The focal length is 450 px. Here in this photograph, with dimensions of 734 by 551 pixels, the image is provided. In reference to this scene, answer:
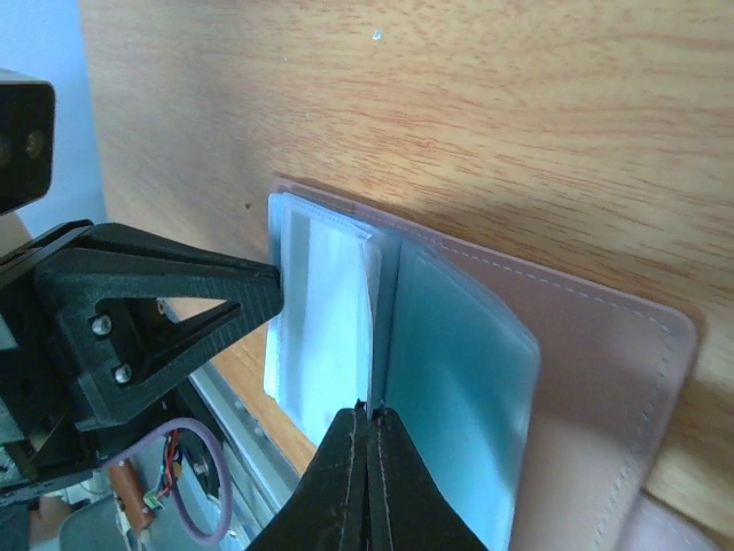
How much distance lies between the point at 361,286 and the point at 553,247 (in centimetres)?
6.1

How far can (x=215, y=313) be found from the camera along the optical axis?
0.18 metres

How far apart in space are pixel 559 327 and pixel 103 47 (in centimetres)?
44.0

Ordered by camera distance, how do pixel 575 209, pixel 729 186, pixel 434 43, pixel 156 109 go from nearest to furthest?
pixel 729 186 < pixel 575 209 < pixel 434 43 < pixel 156 109

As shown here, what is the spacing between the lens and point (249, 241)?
22.4 cm

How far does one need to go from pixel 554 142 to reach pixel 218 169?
7.31 inches

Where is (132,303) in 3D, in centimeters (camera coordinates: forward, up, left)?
(17.8, -1.3, 9.2)

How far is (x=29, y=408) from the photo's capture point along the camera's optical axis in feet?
0.51

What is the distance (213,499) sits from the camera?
0.33 meters

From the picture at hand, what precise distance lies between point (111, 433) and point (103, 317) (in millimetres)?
225

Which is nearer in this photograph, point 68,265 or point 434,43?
point 434,43

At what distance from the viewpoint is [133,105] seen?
34.2cm

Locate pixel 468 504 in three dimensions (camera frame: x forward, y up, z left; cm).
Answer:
(12.7, -6.6, -3.0)

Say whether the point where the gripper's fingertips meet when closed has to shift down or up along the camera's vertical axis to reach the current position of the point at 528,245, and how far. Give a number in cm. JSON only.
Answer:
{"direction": "up", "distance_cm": 4.0}

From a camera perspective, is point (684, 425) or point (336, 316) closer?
point (684, 425)

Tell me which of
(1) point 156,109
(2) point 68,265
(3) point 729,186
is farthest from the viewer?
(1) point 156,109

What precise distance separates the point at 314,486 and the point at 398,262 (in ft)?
0.27

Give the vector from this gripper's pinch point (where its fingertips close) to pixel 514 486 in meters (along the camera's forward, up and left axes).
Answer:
(0.019, -0.021, -0.038)

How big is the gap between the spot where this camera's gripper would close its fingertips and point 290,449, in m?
0.15

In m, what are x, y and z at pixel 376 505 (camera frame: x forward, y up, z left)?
(0.062, -0.032, -0.002)

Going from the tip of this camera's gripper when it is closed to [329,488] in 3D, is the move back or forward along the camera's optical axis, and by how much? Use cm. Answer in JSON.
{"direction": "back", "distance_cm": 3.3}

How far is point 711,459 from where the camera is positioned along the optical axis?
0.08 meters

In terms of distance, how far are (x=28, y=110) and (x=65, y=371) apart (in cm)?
9.2

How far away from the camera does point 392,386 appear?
0.14m

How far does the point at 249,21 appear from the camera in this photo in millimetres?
184

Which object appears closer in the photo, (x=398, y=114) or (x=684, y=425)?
(x=684, y=425)

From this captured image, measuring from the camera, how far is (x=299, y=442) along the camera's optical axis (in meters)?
0.22
